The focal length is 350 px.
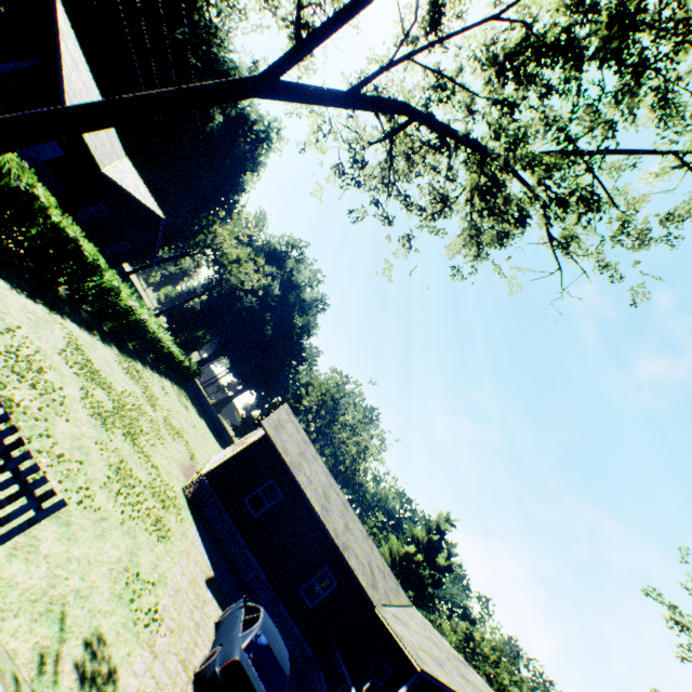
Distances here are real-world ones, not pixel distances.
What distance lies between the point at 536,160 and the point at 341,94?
21.2 ft

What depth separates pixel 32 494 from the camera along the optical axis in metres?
4.46

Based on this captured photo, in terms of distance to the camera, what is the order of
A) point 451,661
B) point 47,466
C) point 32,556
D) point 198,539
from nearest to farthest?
point 32,556
point 47,466
point 198,539
point 451,661

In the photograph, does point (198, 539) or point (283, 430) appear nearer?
point (198, 539)

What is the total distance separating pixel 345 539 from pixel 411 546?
4339 centimetres

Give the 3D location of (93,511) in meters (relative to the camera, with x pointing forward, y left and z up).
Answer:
(7.88, 5.75, -3.78)

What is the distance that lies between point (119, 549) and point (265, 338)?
2143 inches

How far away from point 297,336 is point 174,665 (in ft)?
230

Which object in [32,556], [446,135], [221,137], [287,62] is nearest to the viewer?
[32,556]

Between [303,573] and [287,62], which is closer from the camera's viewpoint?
[287,62]

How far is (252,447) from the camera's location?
1714 centimetres

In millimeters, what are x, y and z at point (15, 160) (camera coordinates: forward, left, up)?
(9609, 9174, 5150)

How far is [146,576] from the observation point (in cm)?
841

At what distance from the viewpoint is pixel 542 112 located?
36.6 feet

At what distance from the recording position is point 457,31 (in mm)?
8102

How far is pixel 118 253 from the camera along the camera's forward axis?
27797 millimetres

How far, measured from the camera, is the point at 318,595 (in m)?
20.5

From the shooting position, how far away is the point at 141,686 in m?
6.07

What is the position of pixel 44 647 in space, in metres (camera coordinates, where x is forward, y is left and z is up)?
(4.76, 4.14, -4.14)

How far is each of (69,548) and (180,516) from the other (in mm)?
7721

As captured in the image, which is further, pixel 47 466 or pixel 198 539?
pixel 198 539

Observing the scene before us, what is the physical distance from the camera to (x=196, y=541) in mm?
13531

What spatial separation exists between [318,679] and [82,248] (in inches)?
817
